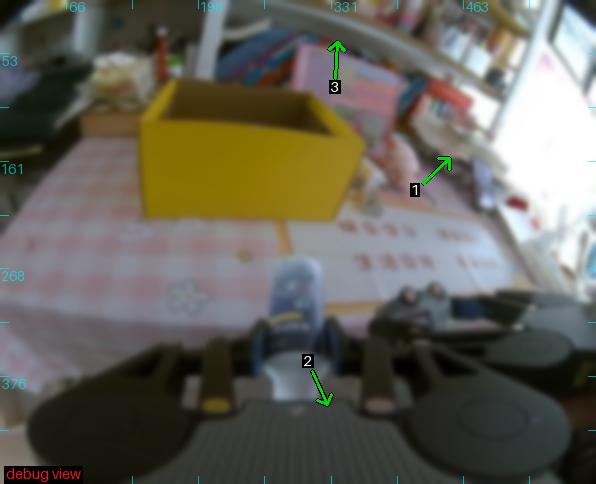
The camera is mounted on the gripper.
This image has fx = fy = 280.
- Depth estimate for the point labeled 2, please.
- 6.1 cm
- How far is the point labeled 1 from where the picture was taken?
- 60.6 cm
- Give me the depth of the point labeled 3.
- 59.5 cm
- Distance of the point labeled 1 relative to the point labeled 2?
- 72.4 cm
